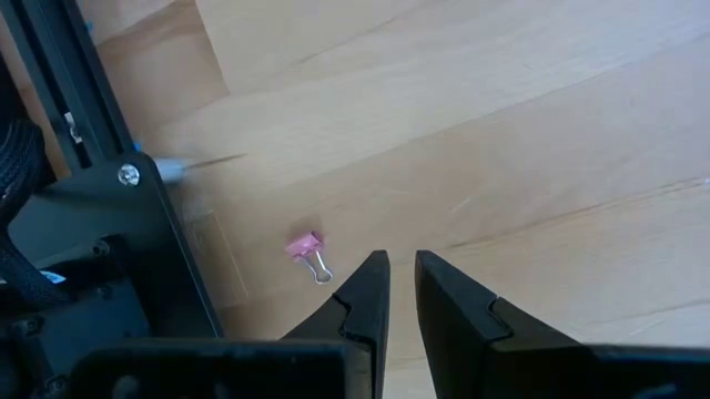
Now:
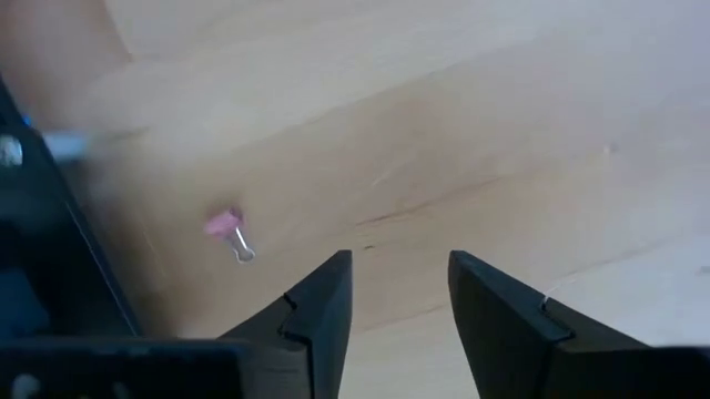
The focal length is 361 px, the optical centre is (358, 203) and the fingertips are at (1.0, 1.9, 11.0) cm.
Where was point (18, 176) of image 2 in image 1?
[132, 196]
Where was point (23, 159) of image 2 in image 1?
[139, 179]
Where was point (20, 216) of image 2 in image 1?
[130, 231]
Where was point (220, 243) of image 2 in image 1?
[300, 264]
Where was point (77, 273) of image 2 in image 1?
[174, 285]
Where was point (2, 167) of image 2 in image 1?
[121, 187]
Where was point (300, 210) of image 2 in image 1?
[378, 236]
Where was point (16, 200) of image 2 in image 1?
[128, 216]
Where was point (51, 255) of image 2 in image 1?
[153, 268]
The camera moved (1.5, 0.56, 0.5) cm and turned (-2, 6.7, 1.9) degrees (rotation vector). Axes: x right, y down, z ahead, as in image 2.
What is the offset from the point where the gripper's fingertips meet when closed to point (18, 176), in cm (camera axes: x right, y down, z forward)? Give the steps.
Match in image 1: (132, 196)
Lens distortion: small
Corrected for the turn = (132, 196) rotated by (2, -6.7, -1.9) degrees = (68, 191)
Disparity in x = 68 - 18 = 50 px
Pixels from centre = 68 - 358 = -290 px
Depth = (focal length · move right - pixels from centre · move ahead) / disparity = (361 · 1.5 - (-290) · 0.5) / 50 = (541.5 - (-145)) / 50 = 686.5 / 50 = 13.7 cm
Right of the camera ≈ -13.1 cm
Down from the camera ≈ -1.0 cm
Offset = (right, down, depth) - fingertips = (-13.1, -1.0, 13.7) - (1.0, 1.9, 11.0) = (-14.1, -2.9, 2.7) cm
Between the fingers? no
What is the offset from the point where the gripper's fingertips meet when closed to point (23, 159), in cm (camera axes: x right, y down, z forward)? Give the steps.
Match in image 1: (139, 179)
Lens distortion: small
Corrected for the turn = (139, 179) rotated by (2, -6.7, -1.9) degrees = (75, 172)
Disparity in x = 75 - 23 = 52 px
Pixels from centre = 75 - 358 = -283 px
Depth = (focal length · move right - pixels from centre · move ahead) / disparity = (361 · 1.5 - (-283) · 0.5) / 52 = (541.5 - (-141.5)) / 52 = 683 / 52 = 13.1 cm
Right of the camera = (x - centre x) · depth / focal length = (23 - 358) · 13.1 / 361 = -12.2 cm
Down from the camera = (y - centre y) · depth / focal length = (159 - 203) · 13.1 / 361 = -1.6 cm
Offset = (right, down, depth) - fingertips = (-12.2, -1.6, 13.1) - (1.0, 1.9, 11.0) = (-13.2, -3.5, 2.1) cm
Between the fingers? no
